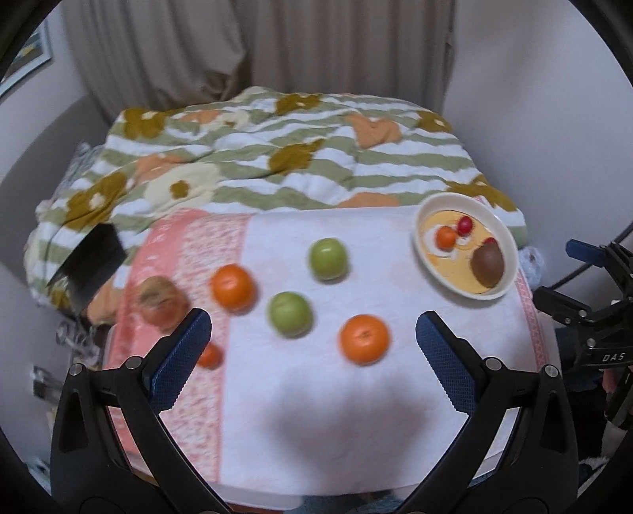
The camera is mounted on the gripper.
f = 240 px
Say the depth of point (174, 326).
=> 27.6cm
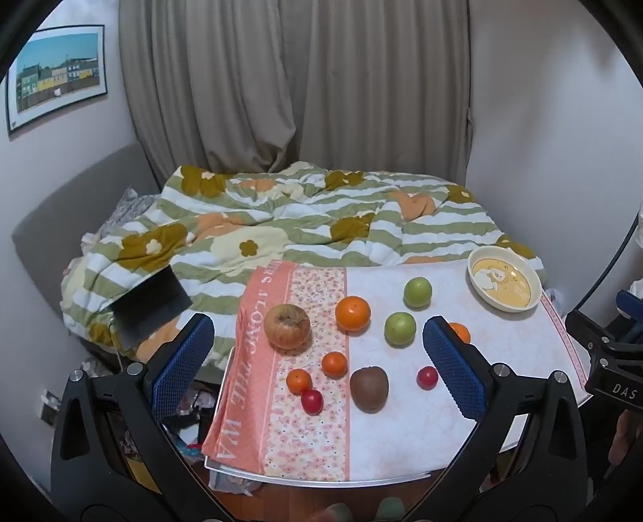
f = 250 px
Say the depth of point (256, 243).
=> 85.9cm
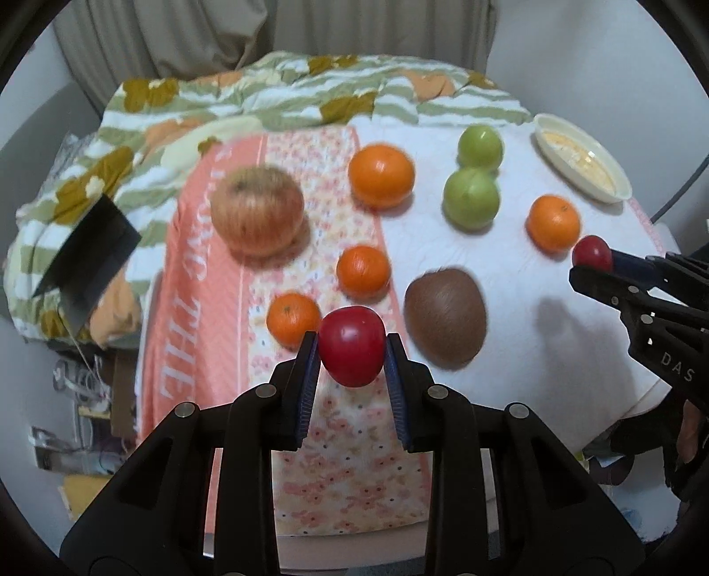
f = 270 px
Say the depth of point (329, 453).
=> 14.1cm
